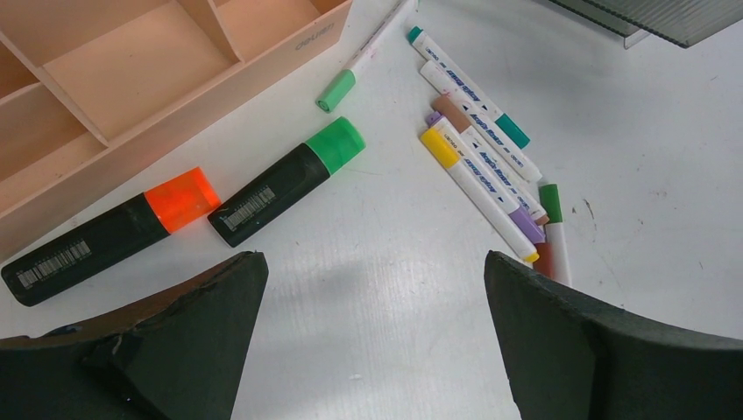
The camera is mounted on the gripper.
In the frame, the orange cap seen at (184, 199) relative to the green cap seen at (336, 143) is on the left.
Measured against the orange-capped marker seen at (140, 222), the green cap seen at (336, 143) falls to the right in the image.
Vertical direction of the orange-capped marker seen at (140, 222) from the green cap seen at (336, 143) in the frame: down
